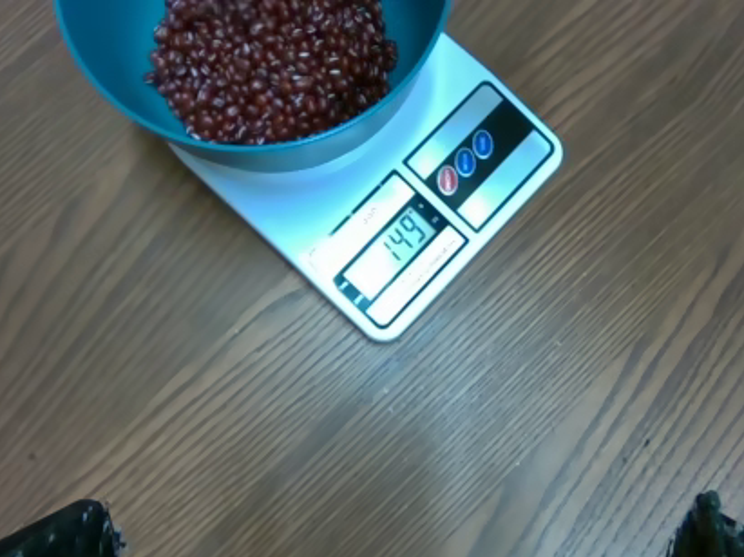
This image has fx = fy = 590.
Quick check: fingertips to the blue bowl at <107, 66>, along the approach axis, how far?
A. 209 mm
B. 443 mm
A.
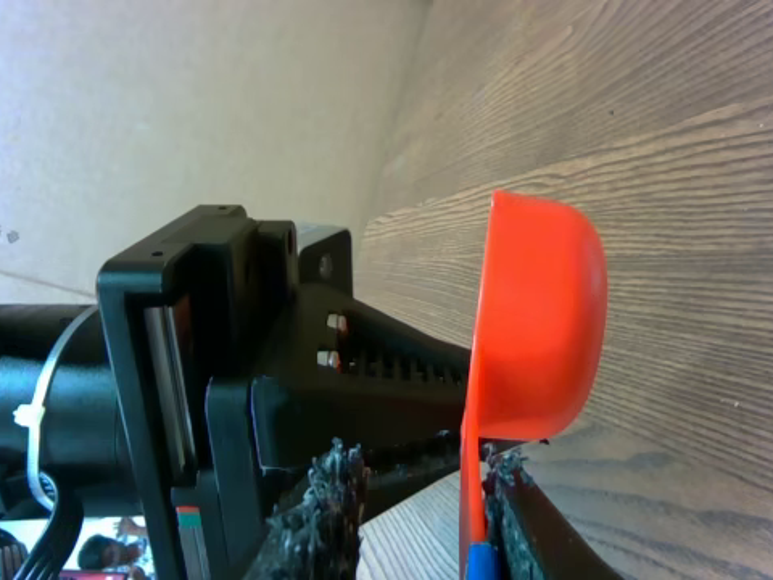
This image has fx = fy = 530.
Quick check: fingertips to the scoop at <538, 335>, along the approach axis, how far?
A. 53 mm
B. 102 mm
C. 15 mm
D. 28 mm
D.
